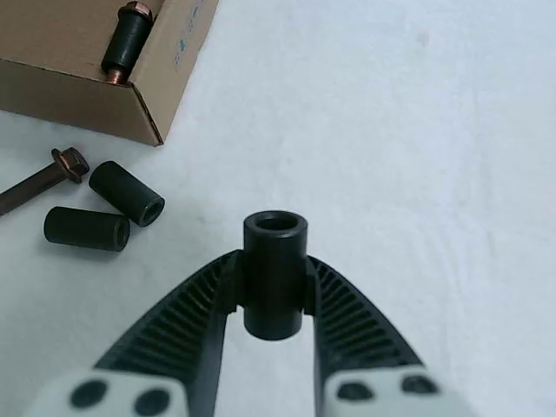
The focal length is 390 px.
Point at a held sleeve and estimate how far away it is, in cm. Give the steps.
Position in the image: (275, 239)
Endpoints: (274, 210), (274, 340)
Apparent span = 340 - 210 = 130 px
Actual span ~ 4.3 cm
Distance = focal length * actual span / apparent span = 390 * 4.3 / 130 = 12.9 cm
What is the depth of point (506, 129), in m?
0.229
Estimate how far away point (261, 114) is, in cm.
23.0
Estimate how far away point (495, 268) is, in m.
0.203
